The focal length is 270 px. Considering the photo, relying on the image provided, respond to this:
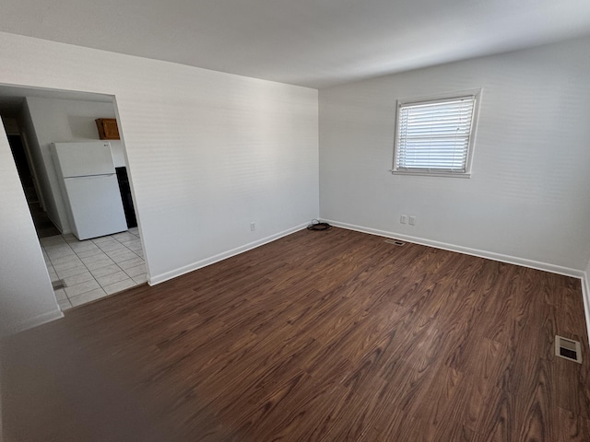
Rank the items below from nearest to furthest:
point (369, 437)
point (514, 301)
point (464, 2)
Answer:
point (369, 437) → point (464, 2) → point (514, 301)

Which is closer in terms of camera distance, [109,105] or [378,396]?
[378,396]

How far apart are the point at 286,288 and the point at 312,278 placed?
1.16ft

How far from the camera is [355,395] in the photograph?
163 centimetres

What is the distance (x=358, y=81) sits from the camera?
3949mm

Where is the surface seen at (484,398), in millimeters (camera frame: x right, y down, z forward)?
(1128, 1057, 1580)

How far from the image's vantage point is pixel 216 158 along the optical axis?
11.0 ft

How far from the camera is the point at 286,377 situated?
177 cm

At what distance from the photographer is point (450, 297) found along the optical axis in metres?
2.58

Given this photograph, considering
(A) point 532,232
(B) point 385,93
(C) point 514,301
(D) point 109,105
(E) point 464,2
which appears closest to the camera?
(E) point 464,2

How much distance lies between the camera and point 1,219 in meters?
2.05

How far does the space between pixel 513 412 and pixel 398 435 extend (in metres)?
0.69

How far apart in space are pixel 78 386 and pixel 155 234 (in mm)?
1528

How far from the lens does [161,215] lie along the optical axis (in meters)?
2.96

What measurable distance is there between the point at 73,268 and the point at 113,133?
8.65ft

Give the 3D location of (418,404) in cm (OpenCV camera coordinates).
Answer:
(73, 108, 156)

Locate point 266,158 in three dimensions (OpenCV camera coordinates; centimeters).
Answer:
(-42, -93, 396)

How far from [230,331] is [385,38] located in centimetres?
280

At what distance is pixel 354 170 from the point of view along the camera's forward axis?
438 centimetres

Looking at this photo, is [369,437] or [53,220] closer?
[369,437]

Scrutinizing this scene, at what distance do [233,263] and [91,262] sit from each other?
202 centimetres

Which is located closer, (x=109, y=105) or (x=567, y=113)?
(x=567, y=113)

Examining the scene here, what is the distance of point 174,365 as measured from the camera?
1.91 m
